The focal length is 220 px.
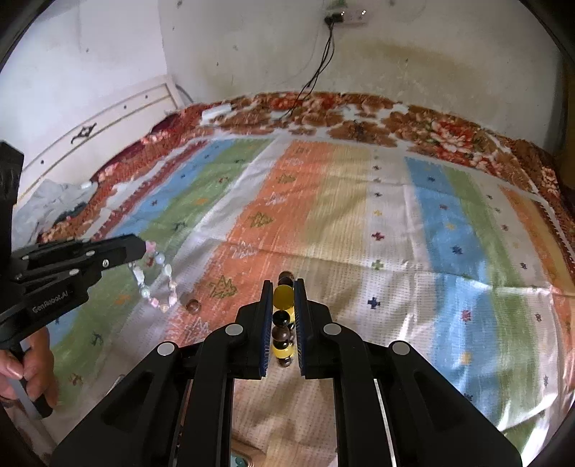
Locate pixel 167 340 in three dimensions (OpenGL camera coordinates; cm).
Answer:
(-14.6, -12.8, -22.0)

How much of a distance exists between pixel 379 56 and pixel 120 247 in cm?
99.7

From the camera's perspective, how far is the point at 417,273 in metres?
0.261

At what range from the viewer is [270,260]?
0.306 metres

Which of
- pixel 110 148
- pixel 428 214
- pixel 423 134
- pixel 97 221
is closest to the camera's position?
pixel 428 214

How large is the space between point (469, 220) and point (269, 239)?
0.393 metres

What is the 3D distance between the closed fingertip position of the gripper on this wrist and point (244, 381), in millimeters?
137

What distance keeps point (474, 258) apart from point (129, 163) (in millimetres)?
996

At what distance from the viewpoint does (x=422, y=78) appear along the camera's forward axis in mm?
596

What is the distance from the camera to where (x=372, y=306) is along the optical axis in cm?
24.1

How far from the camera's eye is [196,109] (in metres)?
0.896

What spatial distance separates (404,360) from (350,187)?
0.400 meters

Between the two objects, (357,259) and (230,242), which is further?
(230,242)

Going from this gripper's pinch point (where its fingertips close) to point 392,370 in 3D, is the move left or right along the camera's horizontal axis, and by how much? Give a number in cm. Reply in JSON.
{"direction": "right", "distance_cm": 3.2}

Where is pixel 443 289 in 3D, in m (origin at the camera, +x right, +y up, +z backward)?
(0.210, -0.072, -0.235)

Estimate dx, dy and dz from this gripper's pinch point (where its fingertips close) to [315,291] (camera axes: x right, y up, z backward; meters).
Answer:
(0.035, -0.033, -0.136)

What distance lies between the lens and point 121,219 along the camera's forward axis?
411mm

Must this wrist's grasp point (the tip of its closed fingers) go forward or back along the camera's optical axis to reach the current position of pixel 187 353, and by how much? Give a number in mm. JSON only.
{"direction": "back", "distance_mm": 64}

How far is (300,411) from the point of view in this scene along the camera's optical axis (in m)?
0.163

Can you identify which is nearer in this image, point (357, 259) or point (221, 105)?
point (357, 259)

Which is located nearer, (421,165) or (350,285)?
(350,285)

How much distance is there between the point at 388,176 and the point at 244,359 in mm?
482

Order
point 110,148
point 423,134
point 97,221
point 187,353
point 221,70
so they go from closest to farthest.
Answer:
point 187,353 → point 97,221 → point 423,134 → point 110,148 → point 221,70

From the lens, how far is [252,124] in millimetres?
744

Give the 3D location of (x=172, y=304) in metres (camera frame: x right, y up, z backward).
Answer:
(-0.152, -0.092, -0.257)

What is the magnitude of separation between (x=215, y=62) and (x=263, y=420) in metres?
1.286

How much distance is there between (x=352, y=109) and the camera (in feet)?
2.395
